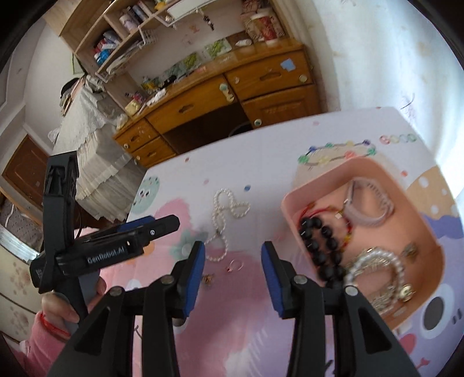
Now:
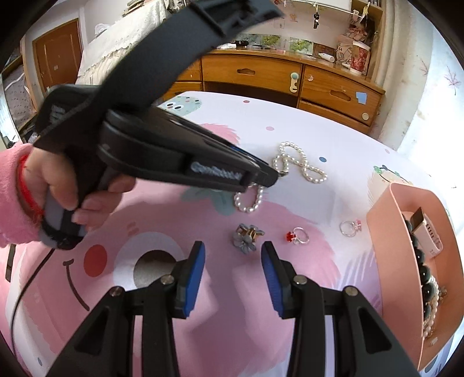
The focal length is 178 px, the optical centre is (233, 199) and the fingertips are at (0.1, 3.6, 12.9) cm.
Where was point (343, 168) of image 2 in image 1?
[266, 184]
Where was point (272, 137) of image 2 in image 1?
[209, 190]
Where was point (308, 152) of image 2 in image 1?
[235, 189]
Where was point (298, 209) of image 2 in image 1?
[232, 246]
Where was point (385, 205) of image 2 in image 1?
[286, 217]
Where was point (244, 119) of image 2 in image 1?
[188, 182]
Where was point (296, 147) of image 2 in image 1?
[225, 191]
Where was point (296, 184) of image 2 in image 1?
[229, 226]
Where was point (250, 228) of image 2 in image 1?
[205, 275]
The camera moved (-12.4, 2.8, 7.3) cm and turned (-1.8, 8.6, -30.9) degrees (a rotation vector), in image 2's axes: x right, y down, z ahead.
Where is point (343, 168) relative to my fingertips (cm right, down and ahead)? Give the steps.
In image 1: (266, 184)
Lens distortion: too large to triangulate
Depth by eye ≈ 19.2 cm
Right of the camera ≈ 14.0 cm
Down from the camera ≈ -4.0 cm
Offset = (right, down, depth) − fingertips = (14.0, -4.0, 19.2) − (0.1, 3.6, 12.9) = (13.9, -7.6, 6.3) cm
Is that point where the fingertips would close? no
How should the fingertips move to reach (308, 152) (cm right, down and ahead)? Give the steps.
In image 1: (235, 189)
Lens distortion: too large to triangulate
Depth by eye ≈ 21.0 cm
Right of the camera ≈ 9.8 cm
Down from the camera ≈ -6.2 cm
Offset = (right, down, depth) − fingertips = (9.8, -6.2, 21.0) − (0.1, 3.6, 12.9) = (9.7, -9.8, 8.1) cm
Is that point where the fingertips would close? no
